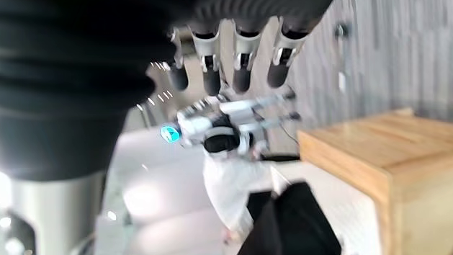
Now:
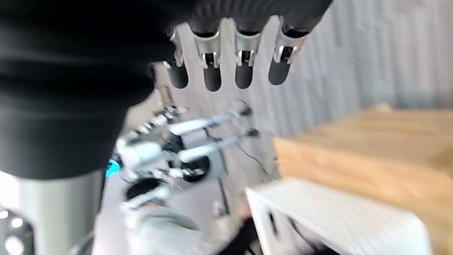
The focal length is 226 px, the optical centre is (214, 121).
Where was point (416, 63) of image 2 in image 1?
[438, 76]
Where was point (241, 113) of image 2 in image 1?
[286, 97]
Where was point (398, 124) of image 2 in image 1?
[398, 130]
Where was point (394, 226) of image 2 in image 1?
[350, 201]
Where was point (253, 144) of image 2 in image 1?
[294, 126]
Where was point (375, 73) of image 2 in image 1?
[404, 79]
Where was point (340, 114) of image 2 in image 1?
[372, 110]
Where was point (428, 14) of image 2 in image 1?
[451, 33]
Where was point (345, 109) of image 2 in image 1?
[376, 107]
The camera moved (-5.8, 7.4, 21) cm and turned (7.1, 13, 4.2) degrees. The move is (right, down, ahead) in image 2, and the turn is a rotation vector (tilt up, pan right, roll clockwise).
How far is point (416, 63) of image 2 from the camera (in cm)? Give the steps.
Same point in image 1: (438, 76)
Lens distortion: small
Corrected for the turn = (438, 76) rotated by (-7.1, -13, -4.2) degrees = (349, 98)
Disparity in x = 349 − 416 = -67 px
Pixels from centre = 349 − 214 = 135 px
Depth = (focal length × move right − pixels from centre × move ahead) ÷ disparity = (226 × (-5.8) − 135 × 21) ÷ (-67) = (-1310.8 − 2835) ÷ (-67) = -4145.8 ÷ (-67) = 61.9 cm
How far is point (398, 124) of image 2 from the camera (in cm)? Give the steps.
Same point in image 1: (398, 130)
Lens distortion: small
Corrected for the turn = (398, 130) rotated by (-7.1, -13, -4.2) degrees = (327, 145)
Disparity in x = 327 − 398 = -71 px
Pixels from centre = 327 − 214 = 113 px
Depth = (focal length × move right − pixels from centre × move ahead) ÷ disparity = (226 × (-5.8) − 113 × 21) ÷ (-71) = (-1310.8 − 2373) ÷ (-71) = -3683.8 ÷ (-71) = 51.9 cm
